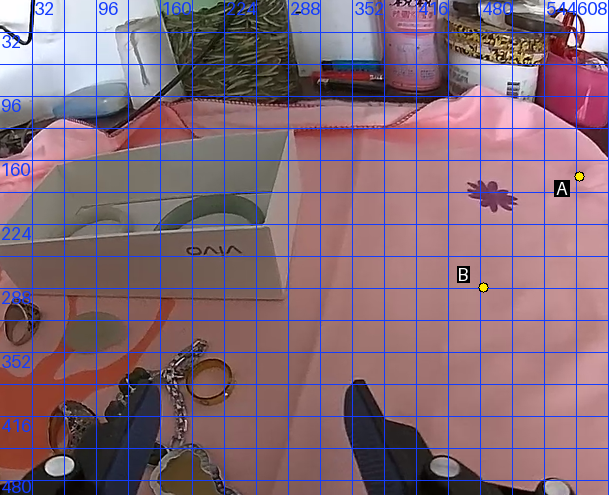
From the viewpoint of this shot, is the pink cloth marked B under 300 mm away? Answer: Yes.
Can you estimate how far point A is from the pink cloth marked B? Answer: ~149 mm.
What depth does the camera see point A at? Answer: ~244 mm.
